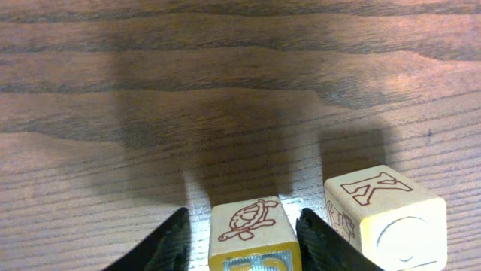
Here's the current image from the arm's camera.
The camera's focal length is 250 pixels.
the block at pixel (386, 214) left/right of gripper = right
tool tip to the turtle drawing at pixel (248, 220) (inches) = 0.2
